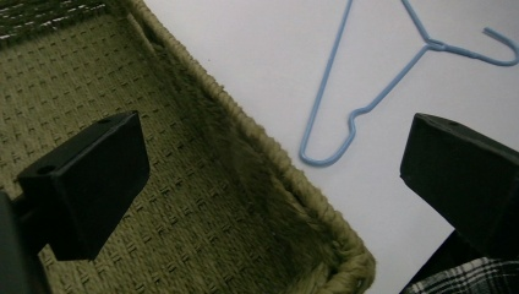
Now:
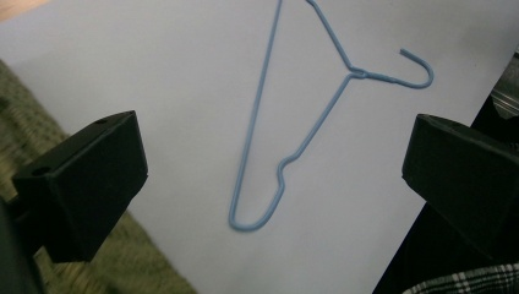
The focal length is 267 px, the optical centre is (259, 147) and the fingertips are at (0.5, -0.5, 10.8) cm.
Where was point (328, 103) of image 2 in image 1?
[403, 68]
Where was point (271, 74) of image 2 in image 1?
[345, 37]
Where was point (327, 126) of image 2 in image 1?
[401, 88]
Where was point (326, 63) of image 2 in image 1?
[402, 33]
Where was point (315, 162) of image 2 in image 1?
[387, 117]
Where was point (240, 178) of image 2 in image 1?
[312, 120]
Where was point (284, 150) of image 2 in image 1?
[356, 102]
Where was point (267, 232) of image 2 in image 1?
[336, 170]
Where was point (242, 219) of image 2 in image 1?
[312, 155]
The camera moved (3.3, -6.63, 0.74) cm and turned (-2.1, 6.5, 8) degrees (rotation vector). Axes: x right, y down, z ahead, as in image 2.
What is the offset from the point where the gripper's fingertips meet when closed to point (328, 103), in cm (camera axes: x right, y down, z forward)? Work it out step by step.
Same point in image 1: (403, 68)
Lens distortion: small
Without the rotation = (403, 68) rotated by (2.1, -6.5, -8) degrees = (355, 45)
Shift in y = 45 - 103 = -58 px
Pixels from centre = 45 - 147 = -102 px
Depth = (focal length · move down - pixels from centre · move ahead) / shift = (267 · (-6.63) - (-102) · 0.74) / (-58) = (-1770.21 - (-75.48)) / (-58) = -1694.73 / (-58) = 29.2 cm
Right of the camera = (x - centre x) · depth / focal length = (328 - 259) · 29.2 / 267 = 7.5 cm
Down from the camera = (y - centre y) · depth / focal length = (103 - 147) · 29.2 / 267 = -4.8 cm
Offset = (right, down, depth) - fingertips = (7.5, -4.8, 29.2) - (0.5, -0.5, 10.8) = (7.0, -4.3, 18.4) cm
Would the fingertips close on that exact spot? no
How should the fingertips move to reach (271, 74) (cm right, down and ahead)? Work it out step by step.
Same point in image 1: (345, 37)
Lens distortion: small
Without the rotation = (345, 37) rotated by (2.1, -6.5, -8) degrees = (297, 20)
Shift in y = 20 - 74 = -54 px
Pixels from centre = 20 - 147 = -127 px
Depth = (focal length · move down - pixels from centre · move ahead) / shift = (267 · (-6.63) - (-127) · 0.74) / (-54) = (-1770.21 - (-93.98)) / (-54) = -1676.23 / (-54) = 31.0 cm
Right of the camera = (x - centre x) · depth / focal length = (271 - 259) · 31.0 / 267 = 1.4 cm
Down from the camera = (y - centre y) · depth / focal length = (74 - 147) · 31.0 / 267 = -8.5 cm
Offset = (right, down, depth) - fingertips = (1.4, -8.5, 31.0) - (0.5, -0.5, 10.8) = (0.9, -8.0, 20.2) cm
Would the fingertips close on that exact spot? no
